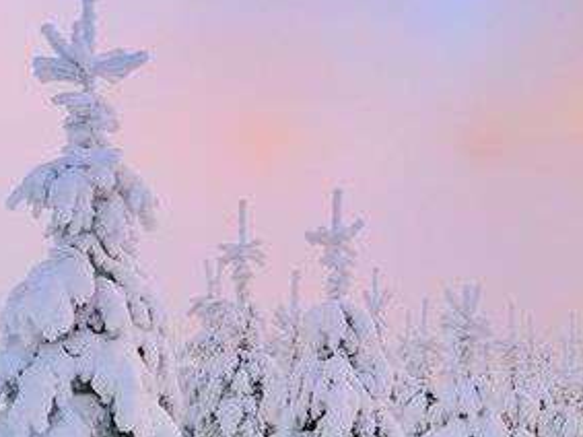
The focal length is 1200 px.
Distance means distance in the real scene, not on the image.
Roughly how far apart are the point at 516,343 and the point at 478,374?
32.9ft

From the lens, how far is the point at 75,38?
73.3 feet

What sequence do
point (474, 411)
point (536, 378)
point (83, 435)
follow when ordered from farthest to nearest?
1. point (536, 378)
2. point (474, 411)
3. point (83, 435)

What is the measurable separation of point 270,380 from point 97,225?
1841 cm

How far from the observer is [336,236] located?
112ft

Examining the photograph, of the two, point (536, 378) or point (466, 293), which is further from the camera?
point (536, 378)

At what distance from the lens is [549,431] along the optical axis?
198ft

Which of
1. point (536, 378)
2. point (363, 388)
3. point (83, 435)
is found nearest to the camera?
point (83, 435)

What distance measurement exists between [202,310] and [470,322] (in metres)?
8.97

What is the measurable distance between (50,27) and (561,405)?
48601 millimetres

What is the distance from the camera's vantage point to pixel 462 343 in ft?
130

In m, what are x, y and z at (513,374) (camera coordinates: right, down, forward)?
(9.23, 6.47, 49.39)

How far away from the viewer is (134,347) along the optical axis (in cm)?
2103

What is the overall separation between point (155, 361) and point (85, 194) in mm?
3131

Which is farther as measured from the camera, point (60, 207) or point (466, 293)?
point (466, 293)

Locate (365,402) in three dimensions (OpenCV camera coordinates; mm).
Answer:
(1975, 4925, 32053)

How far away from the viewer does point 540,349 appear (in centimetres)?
7263

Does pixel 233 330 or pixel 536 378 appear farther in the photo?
pixel 536 378

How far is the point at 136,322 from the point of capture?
21.4 meters

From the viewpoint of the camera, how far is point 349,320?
32986mm

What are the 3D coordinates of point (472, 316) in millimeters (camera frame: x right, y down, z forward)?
(6150, 3329, 40558)

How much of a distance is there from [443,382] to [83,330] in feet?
68.1

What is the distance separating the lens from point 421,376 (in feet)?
148
